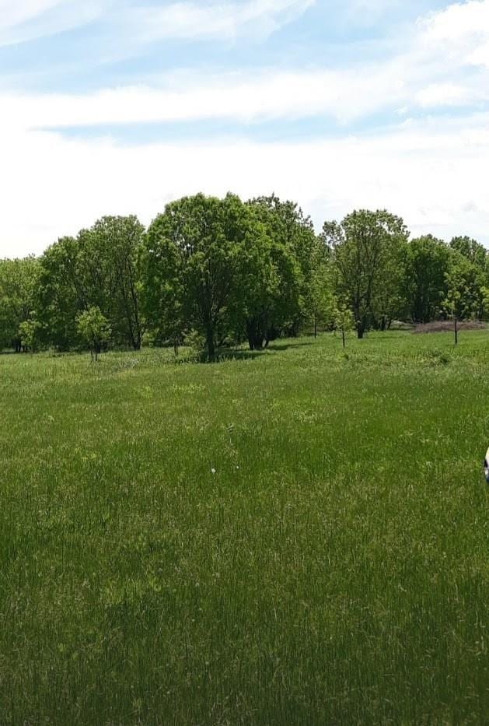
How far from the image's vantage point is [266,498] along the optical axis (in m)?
9.32

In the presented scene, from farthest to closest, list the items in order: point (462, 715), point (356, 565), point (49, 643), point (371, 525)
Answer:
point (371, 525) > point (356, 565) > point (49, 643) > point (462, 715)

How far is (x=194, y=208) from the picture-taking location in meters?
47.5

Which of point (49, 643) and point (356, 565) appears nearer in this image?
point (49, 643)

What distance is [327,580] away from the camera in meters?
6.31

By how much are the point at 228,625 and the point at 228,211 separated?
4574 centimetres

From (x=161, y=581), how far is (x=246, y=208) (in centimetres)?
4694

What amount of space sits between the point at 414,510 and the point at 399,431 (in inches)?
218

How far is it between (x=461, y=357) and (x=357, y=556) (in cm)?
3286

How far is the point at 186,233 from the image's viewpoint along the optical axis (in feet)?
153

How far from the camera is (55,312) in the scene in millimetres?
72438

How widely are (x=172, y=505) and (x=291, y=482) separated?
2446mm

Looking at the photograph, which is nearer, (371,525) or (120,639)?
(120,639)

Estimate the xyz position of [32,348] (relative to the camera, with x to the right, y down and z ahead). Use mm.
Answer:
(-32103, -2234, 78375)

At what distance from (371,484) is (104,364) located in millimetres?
36646

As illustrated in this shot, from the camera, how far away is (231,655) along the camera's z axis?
4.97 m

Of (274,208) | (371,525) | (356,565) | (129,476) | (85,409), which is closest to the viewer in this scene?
(356,565)

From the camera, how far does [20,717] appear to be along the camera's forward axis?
429cm

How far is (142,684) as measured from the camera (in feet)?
15.2

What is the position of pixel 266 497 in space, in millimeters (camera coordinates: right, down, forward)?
(393, 2429, 9359)

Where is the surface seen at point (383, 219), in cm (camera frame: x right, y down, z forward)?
(1945, -2011, 7244)

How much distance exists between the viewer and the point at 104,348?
2958 inches

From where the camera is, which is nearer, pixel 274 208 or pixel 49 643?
pixel 49 643
